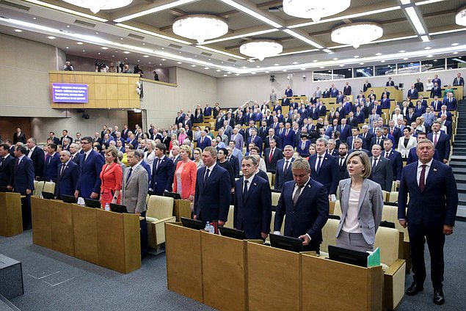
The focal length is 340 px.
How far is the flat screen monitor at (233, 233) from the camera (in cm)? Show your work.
Edge pixels: (219, 230), (245, 236)
Physical span ≈ 24.0 cm
Span in pixels = √((245 - 219)² + (236 - 230)²) = 27 px
Depth = focal length · physical span / span in pixels = 340 · 24.0 / 27 = 302.2 cm
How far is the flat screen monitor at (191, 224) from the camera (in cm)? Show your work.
Edge pixels: (180, 221), (205, 226)
Physical span ≈ 24.5 cm
Span in pixels = √((205 - 180)² + (226 - 221)²) = 25 px
Depth = focal length · physical span / span in pixels = 340 · 24.5 / 25 = 333.2 cm
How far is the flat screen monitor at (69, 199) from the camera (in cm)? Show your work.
Edge pixels: (60, 198), (77, 200)
Physical span ≈ 22.9 cm
Span in pixels = √((77 - 60)² + (200 - 198)²) = 17 px
Depth = focal length · physical span / span in pixels = 340 · 22.9 / 17 = 458.0 cm
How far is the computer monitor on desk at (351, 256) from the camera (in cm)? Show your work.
Edge pixels: (328, 252), (367, 260)
Physical span ≈ 27.7 cm
Span in pixels = √((367 - 328)² + (260 - 252)²) = 40 px
Depth = focal length · physical span / span in pixels = 340 · 27.7 / 40 = 235.4 cm
